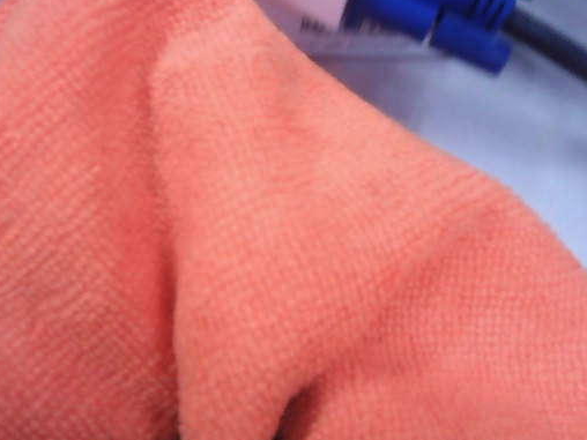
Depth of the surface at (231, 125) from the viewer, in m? Approximately 0.097m
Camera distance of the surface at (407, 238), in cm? Approximately 9.5cm
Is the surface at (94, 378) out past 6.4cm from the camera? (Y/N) Y
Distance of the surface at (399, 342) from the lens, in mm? Approximately 97mm
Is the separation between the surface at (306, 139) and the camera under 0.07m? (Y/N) N
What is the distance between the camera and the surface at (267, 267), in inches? Approximately 3.5in
